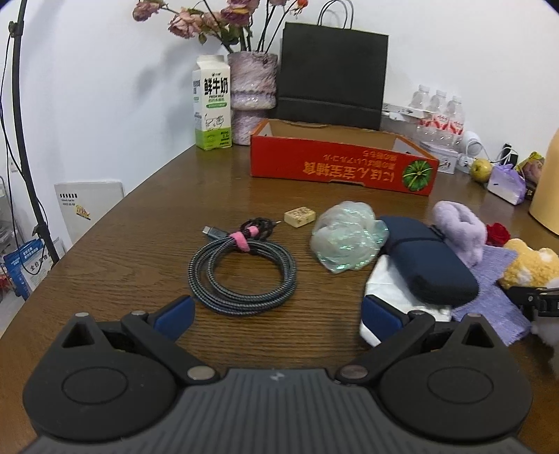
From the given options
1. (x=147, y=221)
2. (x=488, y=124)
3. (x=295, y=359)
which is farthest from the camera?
(x=488, y=124)

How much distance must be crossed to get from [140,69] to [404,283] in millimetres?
874

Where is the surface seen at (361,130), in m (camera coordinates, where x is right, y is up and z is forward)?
(0.197, 0.245, 0.568)

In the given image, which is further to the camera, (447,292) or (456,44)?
(456,44)

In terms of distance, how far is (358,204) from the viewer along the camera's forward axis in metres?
0.231

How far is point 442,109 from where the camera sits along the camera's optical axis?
602 mm

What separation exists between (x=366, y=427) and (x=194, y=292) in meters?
0.170

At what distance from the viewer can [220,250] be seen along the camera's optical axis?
0.221m

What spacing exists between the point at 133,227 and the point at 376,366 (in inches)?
11.83

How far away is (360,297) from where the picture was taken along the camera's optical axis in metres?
0.204

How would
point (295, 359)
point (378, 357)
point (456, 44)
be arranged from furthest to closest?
point (456, 44)
point (295, 359)
point (378, 357)

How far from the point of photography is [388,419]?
4.1 cm

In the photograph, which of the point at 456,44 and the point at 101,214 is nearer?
the point at 456,44

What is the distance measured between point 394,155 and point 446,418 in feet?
1.350

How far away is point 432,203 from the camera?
393 mm

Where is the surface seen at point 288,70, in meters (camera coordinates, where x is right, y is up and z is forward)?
(0.022, 0.382, 0.525)

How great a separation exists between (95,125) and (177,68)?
37.8 cm

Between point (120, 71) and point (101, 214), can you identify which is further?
point (101, 214)

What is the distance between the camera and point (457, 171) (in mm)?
633

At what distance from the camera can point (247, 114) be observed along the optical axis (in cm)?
58.3

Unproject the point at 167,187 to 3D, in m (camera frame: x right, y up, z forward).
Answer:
(-0.176, 0.074, 0.385)

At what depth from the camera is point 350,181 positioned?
1.359 ft

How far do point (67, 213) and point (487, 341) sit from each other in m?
1.326
